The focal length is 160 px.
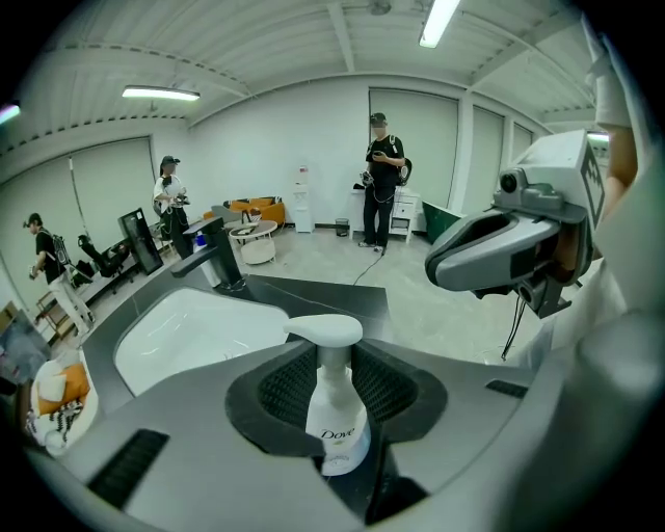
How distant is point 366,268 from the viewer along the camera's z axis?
1914 mm

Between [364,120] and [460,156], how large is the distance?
6.288 feet

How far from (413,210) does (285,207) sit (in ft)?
8.229

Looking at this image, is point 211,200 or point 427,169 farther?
point 211,200

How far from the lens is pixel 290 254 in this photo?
229.7cm

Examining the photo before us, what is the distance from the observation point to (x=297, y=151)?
259.1 cm

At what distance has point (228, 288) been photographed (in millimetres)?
377

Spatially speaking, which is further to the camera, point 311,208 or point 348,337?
point 311,208

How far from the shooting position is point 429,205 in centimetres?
222.0

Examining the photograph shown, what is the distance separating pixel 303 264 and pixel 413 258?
5.025 ft

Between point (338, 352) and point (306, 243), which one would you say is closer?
point (338, 352)

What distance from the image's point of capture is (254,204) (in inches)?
123.50

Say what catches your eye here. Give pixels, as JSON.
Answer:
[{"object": "white plastic pump bottle", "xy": [338, 410]}]

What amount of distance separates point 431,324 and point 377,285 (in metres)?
0.667

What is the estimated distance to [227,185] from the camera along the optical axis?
3.142 m

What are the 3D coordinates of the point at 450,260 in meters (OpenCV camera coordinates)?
(0.081, -0.003, 0.093)

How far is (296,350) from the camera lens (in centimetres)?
9.4

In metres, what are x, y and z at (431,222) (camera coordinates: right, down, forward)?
(1.669, -0.715, 2.346)
